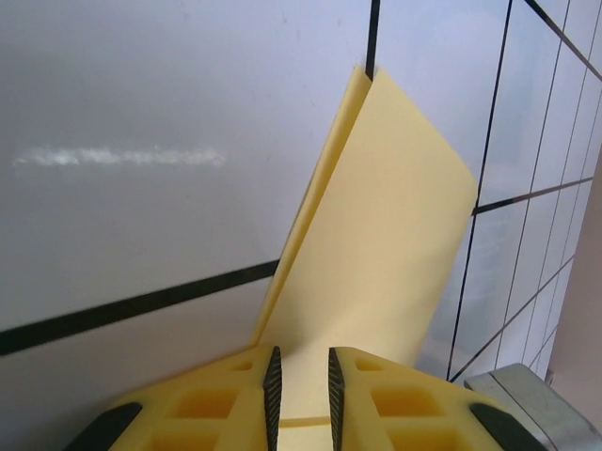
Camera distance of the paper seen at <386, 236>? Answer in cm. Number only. 12.5
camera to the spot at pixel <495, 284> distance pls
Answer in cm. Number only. 23.5
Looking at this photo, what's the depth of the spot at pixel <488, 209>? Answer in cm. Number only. 19.6
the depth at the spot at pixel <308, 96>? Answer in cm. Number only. 8.7
